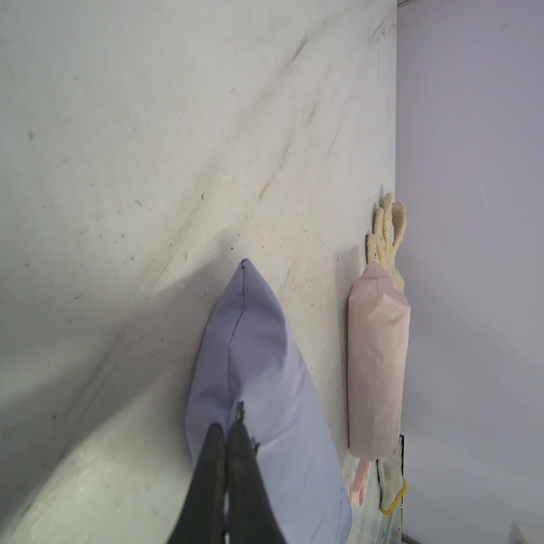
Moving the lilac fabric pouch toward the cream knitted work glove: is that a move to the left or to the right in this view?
Right

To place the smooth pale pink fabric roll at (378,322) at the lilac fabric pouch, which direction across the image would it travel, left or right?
Left

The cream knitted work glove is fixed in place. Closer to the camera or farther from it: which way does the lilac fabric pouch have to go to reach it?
Farther

